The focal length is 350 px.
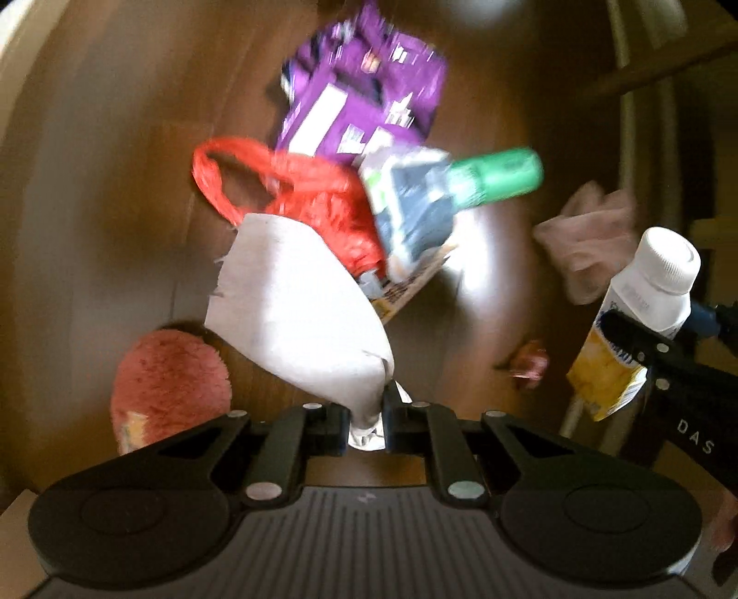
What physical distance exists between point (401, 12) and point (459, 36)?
7.3 centimetres

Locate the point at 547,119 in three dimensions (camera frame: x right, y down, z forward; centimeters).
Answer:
(22.1, -22.8, 33.0)

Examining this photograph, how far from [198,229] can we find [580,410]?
0.516 m

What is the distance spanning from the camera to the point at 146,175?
0.282 metres

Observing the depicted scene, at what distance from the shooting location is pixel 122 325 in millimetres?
300

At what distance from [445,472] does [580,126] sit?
466 mm

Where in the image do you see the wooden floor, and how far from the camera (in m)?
(92, 184), 0.268 m

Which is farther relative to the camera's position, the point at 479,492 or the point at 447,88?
the point at 447,88

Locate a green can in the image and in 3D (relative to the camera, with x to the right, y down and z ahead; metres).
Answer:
(493,178), at (0.110, -0.111, 0.268)

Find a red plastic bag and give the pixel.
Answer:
[313,194]

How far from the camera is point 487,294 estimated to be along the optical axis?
0.342m

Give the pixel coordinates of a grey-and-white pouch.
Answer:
(410, 212)

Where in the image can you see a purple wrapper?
(364, 102)

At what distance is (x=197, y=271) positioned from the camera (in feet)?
1.007

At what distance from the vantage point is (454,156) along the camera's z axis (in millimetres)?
319

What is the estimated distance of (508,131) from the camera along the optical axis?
326mm

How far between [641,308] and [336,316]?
20.9cm

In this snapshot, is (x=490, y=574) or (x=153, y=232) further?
(x=153, y=232)

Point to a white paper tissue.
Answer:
(300, 309)

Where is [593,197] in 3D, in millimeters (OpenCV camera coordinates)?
(236, -113, 287)

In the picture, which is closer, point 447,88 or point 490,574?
point 490,574

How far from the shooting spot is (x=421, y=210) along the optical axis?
24.5 cm

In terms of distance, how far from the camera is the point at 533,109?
32.6cm
